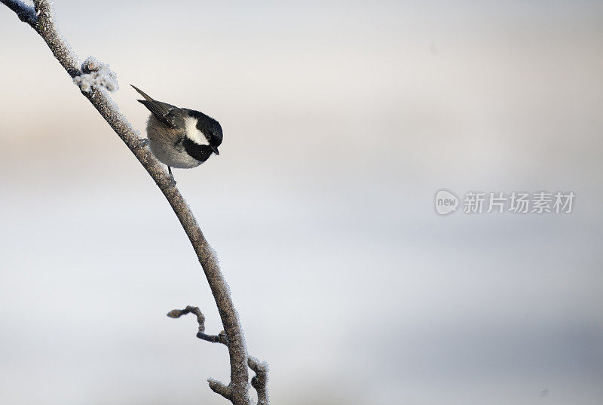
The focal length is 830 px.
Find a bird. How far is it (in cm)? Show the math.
Position in the image: (179, 134)
Edge pixels: (130, 85), (218, 154)
Apparent size = sqrt((218 - 130)^2 + (154 - 85)^2) = 112 px
Actual size: about 10.0 cm
Distance = focal length * actual size / apparent size = 830 * 10.0 / 112 = 74.1 cm
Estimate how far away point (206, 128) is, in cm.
73.7
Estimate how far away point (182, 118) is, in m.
0.769
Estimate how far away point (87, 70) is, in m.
0.508
